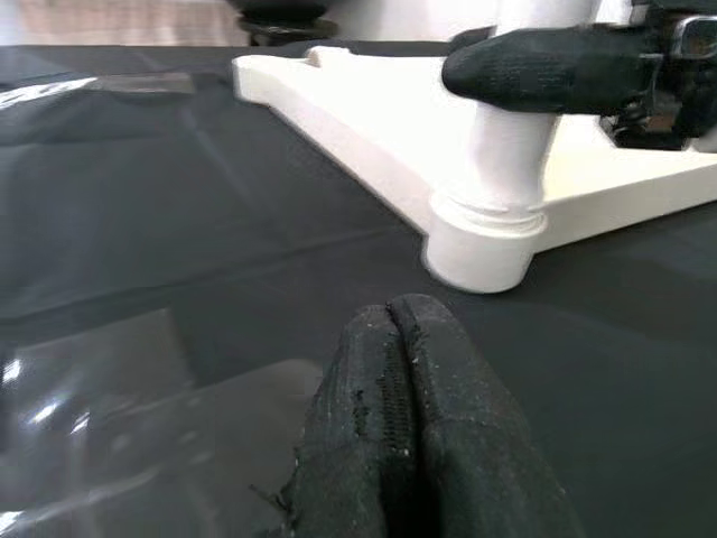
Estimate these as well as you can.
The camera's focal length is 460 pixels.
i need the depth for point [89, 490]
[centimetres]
Estimated at 12.9 cm.
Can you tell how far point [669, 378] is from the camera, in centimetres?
18.7 cm or so.
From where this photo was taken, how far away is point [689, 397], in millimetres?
180 mm or so.
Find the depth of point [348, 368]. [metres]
It's 0.071 m away.
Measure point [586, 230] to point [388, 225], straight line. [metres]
I get 0.113 m.
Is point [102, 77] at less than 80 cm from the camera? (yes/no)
Yes.
